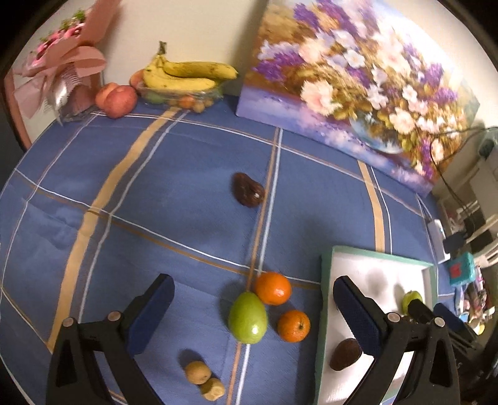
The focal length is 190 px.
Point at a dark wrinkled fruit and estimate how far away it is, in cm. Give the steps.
Pixel: (248, 192)
Edge pixels: (238, 201), (253, 180)
Span in pixels = √((253 - 238)² + (201 - 180)²) = 26 px
Physical span ≈ 3.3 cm
Distance = focal length × physical span / span in pixels = 190 × 3.3 / 26 = 24.1 cm
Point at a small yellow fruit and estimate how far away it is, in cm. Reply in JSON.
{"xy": [198, 373], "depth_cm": 12.8}
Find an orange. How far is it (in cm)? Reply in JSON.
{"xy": [272, 287], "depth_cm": 17.3}
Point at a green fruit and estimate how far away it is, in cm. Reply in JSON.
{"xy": [248, 318], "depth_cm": 15.5}
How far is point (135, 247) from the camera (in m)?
0.187
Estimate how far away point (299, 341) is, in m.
0.179
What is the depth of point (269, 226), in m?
0.240
